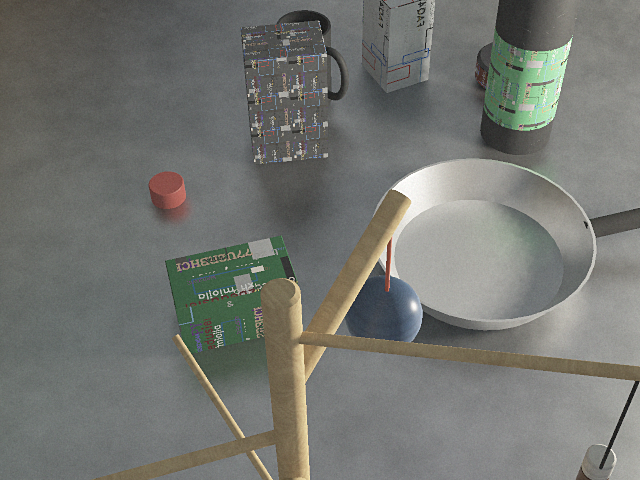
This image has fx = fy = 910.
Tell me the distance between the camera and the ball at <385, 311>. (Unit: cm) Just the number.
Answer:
48.1
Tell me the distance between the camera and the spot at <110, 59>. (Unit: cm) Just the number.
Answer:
127.8
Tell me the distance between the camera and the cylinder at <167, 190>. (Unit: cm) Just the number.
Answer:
106.2
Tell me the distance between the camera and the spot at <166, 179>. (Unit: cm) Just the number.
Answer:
107.5
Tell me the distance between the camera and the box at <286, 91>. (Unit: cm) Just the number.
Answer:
104.9
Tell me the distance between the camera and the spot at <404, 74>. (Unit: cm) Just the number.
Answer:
120.7
